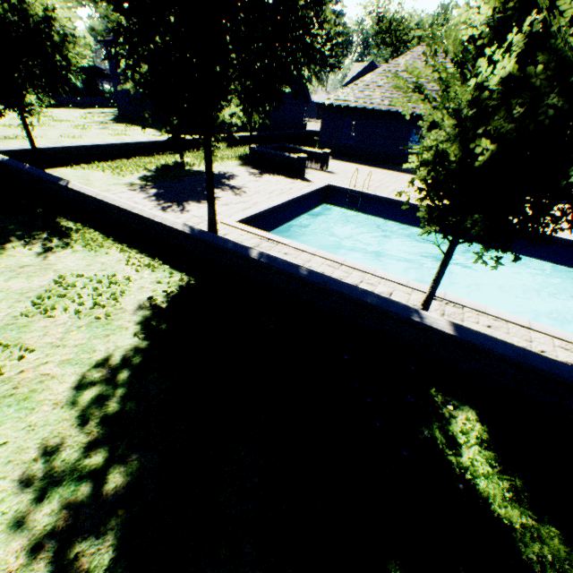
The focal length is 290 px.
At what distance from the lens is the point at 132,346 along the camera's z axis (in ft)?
15.0

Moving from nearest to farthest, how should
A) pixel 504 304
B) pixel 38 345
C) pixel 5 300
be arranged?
pixel 38 345 < pixel 5 300 < pixel 504 304

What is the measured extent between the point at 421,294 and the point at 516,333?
6.24 ft

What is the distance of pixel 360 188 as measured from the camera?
14.8 meters

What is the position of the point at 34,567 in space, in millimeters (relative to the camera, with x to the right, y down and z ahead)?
(-2151, 2396, 2445)

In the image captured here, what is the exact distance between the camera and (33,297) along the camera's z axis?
5352 millimetres

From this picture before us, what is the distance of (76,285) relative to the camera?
5715 millimetres

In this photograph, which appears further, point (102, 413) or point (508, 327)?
point (508, 327)

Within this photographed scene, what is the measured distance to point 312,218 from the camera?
1466 centimetres

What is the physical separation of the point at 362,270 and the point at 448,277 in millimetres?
6547

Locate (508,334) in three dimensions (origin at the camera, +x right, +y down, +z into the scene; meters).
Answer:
(4.44, 0.96, 5.71)

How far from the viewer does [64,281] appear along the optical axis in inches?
230

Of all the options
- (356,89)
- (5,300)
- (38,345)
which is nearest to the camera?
(38,345)

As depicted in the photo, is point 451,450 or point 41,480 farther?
point 451,450

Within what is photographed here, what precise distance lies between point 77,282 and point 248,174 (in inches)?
442

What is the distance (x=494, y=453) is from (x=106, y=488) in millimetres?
4512

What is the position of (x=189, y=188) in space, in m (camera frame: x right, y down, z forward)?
(-4.08, -4.12, 12.04)

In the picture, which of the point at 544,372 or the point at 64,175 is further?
the point at 64,175

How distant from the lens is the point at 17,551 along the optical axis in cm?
252

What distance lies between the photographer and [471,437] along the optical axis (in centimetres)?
380

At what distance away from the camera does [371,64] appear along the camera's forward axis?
57062 mm

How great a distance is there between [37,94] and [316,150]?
13174mm

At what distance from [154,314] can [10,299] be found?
8.70 feet
